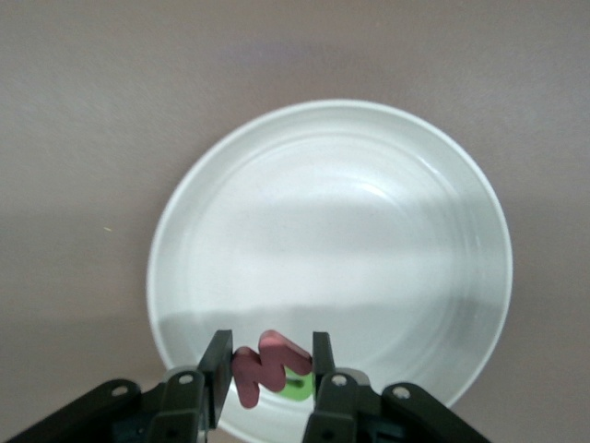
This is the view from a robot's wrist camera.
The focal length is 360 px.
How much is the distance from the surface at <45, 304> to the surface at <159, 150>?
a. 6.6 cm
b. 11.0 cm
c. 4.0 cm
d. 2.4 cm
b
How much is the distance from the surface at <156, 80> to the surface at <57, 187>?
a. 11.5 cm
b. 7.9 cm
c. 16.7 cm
b
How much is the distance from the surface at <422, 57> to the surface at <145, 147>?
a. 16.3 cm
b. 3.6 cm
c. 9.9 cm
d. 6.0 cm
a
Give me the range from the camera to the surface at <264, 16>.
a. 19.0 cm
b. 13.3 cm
a
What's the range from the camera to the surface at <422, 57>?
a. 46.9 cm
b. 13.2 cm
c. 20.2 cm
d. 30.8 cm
c
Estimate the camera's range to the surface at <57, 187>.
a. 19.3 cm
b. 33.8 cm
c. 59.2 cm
a
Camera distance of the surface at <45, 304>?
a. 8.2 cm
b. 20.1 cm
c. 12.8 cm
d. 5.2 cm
b
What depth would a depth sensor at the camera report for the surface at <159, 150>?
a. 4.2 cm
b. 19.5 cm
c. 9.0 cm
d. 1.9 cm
b
